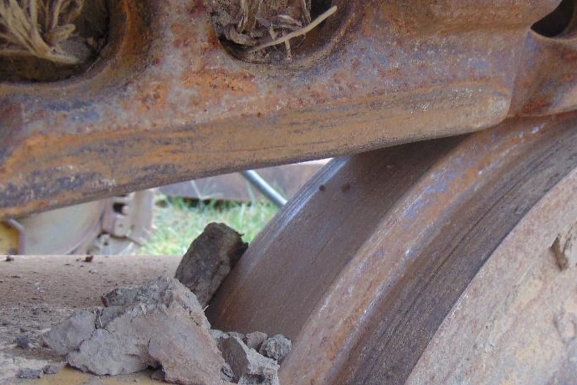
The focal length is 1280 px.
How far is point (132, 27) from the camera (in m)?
0.564
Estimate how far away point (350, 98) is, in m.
0.592
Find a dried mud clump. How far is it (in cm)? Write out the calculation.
Pixel: (144, 335)
Endpoints: (54, 328), (215, 342)
Apparent size = √((215 − 54)² + (342 − 328)²) = 162 px
True size ≈ 7.5 cm
Distance = focal length × true size / apparent size = 1280 × 7.5 / 162 = 59.3 cm
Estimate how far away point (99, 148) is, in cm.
55.8
